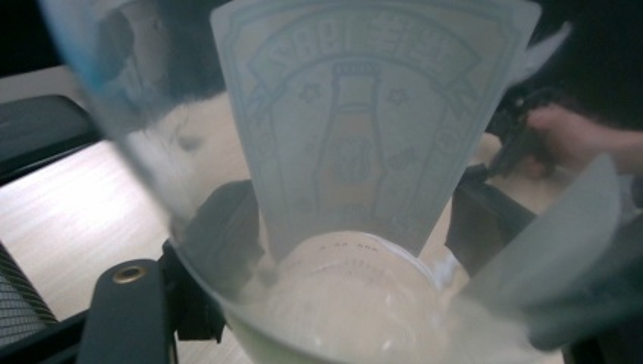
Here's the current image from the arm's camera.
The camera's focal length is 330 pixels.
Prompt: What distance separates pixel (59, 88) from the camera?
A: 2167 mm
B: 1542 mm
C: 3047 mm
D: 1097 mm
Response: D

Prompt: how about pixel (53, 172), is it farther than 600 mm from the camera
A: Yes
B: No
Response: B

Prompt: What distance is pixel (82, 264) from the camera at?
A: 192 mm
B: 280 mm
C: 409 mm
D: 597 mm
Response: B

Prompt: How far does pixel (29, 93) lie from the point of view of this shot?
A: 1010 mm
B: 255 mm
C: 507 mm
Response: A

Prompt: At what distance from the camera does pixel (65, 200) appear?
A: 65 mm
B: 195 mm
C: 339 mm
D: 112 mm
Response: C

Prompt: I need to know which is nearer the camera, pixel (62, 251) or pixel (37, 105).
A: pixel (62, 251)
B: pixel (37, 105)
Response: A

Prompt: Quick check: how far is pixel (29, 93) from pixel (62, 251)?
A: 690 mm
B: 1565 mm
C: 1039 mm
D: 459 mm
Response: C

